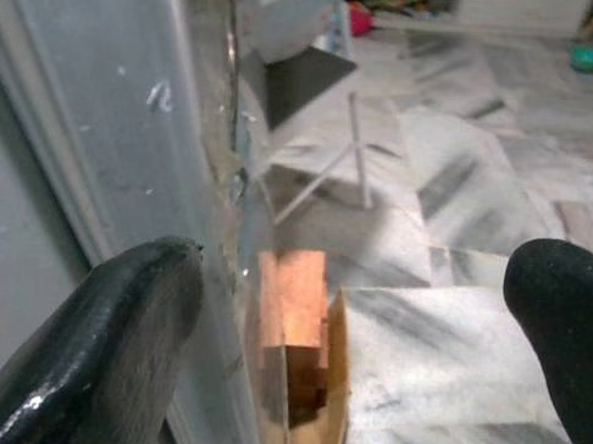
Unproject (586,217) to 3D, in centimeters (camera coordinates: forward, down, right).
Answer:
(123.1, -1.1, 73.9)

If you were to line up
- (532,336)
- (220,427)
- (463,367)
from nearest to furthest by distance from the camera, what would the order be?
1. (532,336)
2. (220,427)
3. (463,367)

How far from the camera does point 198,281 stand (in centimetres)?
9.8

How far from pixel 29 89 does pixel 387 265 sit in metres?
1.043

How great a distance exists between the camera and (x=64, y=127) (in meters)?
0.092

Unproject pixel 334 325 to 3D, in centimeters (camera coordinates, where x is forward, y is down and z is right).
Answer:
(93.7, 19.4, 7.4)

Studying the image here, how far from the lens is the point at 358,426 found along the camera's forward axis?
83.3 cm

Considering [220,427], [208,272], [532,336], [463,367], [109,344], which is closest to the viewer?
[109,344]

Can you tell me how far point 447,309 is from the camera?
39.70 inches

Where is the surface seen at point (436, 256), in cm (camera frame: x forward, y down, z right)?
(111.7, 7.9, 31.8)

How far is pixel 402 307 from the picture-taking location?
1.009 meters

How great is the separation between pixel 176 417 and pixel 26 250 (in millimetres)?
74

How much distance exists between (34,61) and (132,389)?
5.5 centimetres

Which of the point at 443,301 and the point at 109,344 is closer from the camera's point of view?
the point at 109,344

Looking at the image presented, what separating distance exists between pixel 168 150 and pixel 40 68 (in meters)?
0.024

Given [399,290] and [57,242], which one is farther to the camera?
[399,290]

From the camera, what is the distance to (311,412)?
82.9 centimetres

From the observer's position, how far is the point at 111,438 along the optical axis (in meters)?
0.066

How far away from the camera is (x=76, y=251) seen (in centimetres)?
11.8

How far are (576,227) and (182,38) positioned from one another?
1.324 meters

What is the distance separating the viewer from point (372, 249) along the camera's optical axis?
1129 millimetres

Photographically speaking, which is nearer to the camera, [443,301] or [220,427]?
[220,427]
